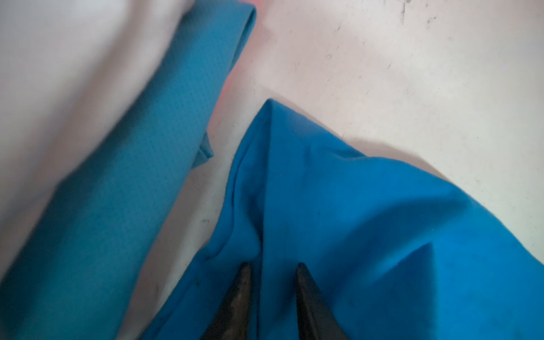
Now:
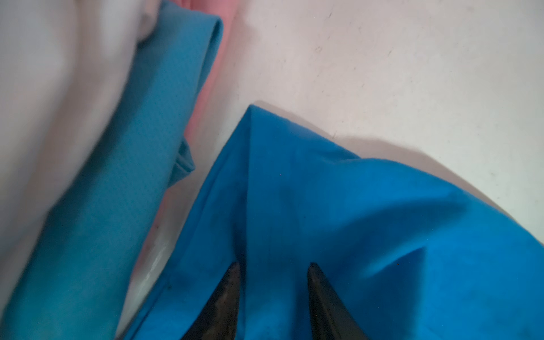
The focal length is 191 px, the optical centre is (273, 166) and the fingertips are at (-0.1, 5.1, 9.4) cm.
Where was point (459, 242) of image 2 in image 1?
[458, 241]
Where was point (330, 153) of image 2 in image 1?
[340, 151]
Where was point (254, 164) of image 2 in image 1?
[271, 156]
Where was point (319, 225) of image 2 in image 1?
[332, 222]
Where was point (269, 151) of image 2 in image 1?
[286, 145]
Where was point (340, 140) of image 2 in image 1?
[349, 141]
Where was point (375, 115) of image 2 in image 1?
[379, 120]
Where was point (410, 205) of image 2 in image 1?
[416, 203]
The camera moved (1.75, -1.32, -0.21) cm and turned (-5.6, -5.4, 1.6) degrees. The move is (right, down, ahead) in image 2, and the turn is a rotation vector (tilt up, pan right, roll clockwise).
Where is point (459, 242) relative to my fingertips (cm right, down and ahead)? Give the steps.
Same point in image 1: (458, 241)
Lens distortion: small
With the camera's turn undone = (458, 241) rotated by (5.6, 5.4, -1.6) degrees = (491, 221)
Parallax in x = 491 - 459 = 32 px
Pixels from centre = 491 - 273 = 218 px
Depth = (focal length * move right - pixels from centre * move ahead) / parallax = (191 * 1.75 - 218 * (-0.21)) / 32 = (334.25 - (-45.78)) / 32 = 380.03 / 32 = 11.9 cm
Right of the camera ~ 11.6 cm
Down from the camera ~ 4.5 cm
Offset = (right, down, depth) - fingertips = (11.6, 4.5, 11.9) - (-0.1, 5.1, 9.4) = (11.7, -0.6, 2.5) cm
Between the fingers? no
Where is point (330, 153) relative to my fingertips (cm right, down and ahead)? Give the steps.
Same point in image 1: (340, 151)
Lens distortion: small
With the camera's turn undone = (340, 151) rotated by (5.6, 5.4, -1.6) degrees = (361, 129)
Parallax in x = 361 - 330 = 31 px
Pixels from centre = 361 - 273 = 88 px
Depth = (focal length * move right - pixels from centre * move ahead) / parallax = (191 * 1.75 - 88 * (-0.21)) / 31 = (334.25 - (-18.48)) / 31 = 352.73 / 31 = 11.4 cm
Right of the camera = (x - centre x) * depth / focal length = (330 - 273) * 11.4 / 191 = 3.4 cm
Down from the camera = (y - centre y) * depth / focal length = (153 - 166) * 11.4 / 191 = -0.8 cm
Offset = (right, down, depth) - fingertips = (3.4, -0.8, 11.4) - (-0.1, 5.1, 9.4) = (3.5, -5.9, 2.0) cm
Between the fingers? no
